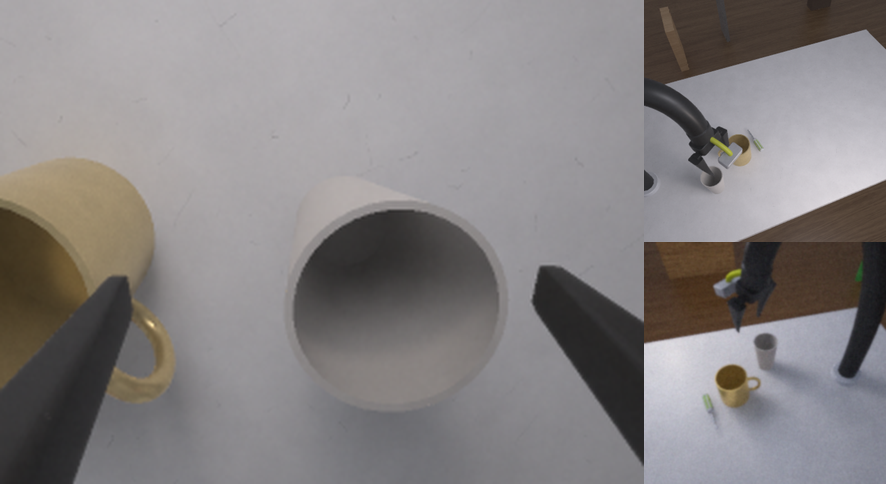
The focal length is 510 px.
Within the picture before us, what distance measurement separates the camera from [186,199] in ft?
0.890

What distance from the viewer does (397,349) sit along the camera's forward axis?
0.215 m

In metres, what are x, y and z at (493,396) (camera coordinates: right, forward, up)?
(0.098, 0.326, -0.087)

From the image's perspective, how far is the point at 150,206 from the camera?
27.0cm

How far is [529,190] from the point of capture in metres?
0.291

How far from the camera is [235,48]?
0.251 meters

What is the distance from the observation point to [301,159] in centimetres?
27.2

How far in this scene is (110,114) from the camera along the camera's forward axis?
253 mm

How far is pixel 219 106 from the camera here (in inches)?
10.19

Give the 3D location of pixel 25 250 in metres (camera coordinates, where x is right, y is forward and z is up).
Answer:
(-0.161, 0.265, -0.005)

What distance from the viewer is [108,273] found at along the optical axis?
0.639 ft
